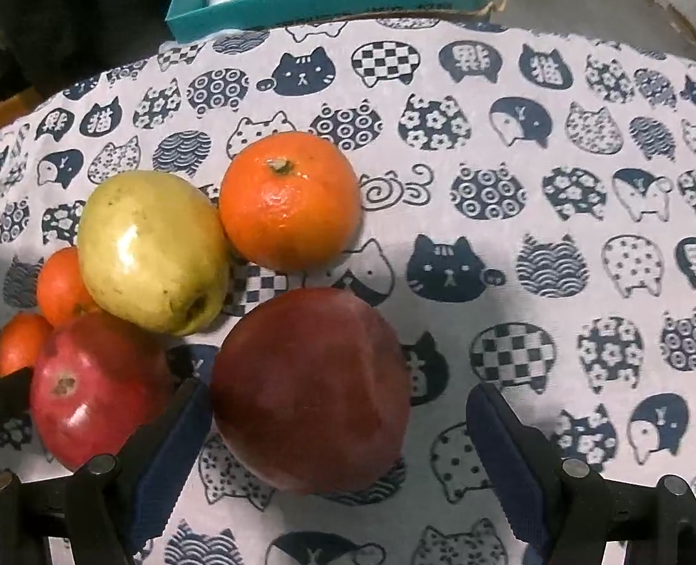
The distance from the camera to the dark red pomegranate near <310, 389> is 0.104 meters.
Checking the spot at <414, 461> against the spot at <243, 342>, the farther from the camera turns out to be the spot at <414, 461>.
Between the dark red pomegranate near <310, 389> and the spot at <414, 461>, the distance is 0.075 meters.
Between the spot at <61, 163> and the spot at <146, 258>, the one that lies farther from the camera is the spot at <61, 163>.
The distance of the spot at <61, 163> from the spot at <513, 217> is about 0.298 meters.
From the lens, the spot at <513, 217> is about 0.185 meters away.
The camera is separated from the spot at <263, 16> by 0.317 meters.
